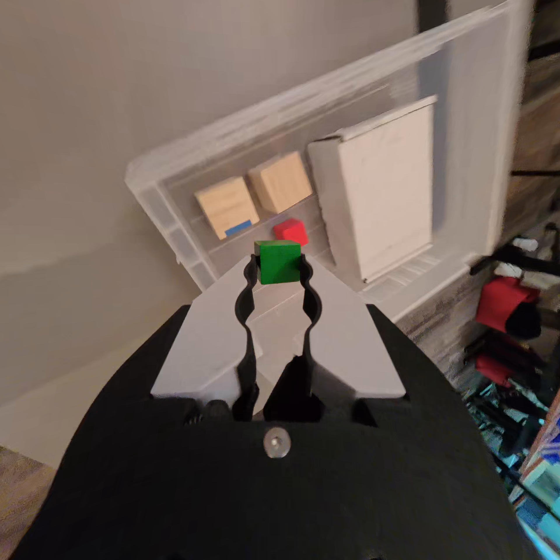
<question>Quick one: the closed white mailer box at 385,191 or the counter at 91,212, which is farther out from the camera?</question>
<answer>The closed white mailer box.</answer>
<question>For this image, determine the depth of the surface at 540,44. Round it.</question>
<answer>1.28 meters.</answer>
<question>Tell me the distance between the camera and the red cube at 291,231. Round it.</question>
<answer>0.24 meters.</answer>
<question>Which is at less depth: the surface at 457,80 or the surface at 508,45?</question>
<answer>The surface at 508,45.</answer>
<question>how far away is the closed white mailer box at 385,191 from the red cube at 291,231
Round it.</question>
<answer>0.10 meters.</answer>
